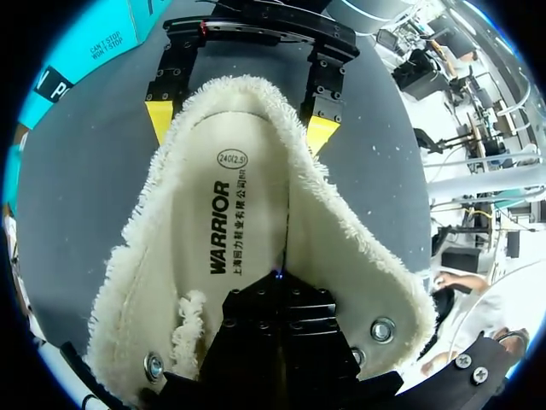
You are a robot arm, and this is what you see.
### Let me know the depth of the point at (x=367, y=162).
Depth: 154 millimetres.

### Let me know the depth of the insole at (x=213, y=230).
Depth: 91 millimetres.

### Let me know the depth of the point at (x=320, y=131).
Depth: 99 millimetres.

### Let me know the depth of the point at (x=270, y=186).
Depth: 99 millimetres.

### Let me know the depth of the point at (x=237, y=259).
Depth: 96 millimetres.

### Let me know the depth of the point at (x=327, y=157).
Depth: 140 millimetres.

